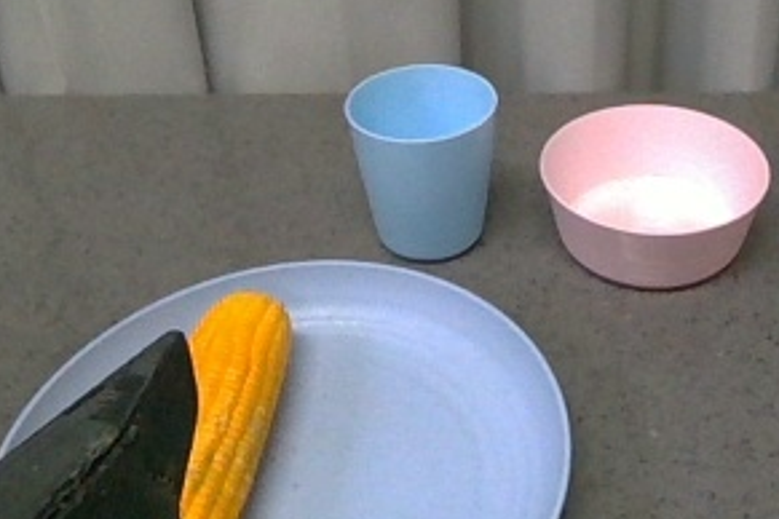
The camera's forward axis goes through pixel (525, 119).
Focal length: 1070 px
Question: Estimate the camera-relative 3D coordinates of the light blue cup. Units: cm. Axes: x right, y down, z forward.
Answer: [-4.7, 4.7, 53.7]

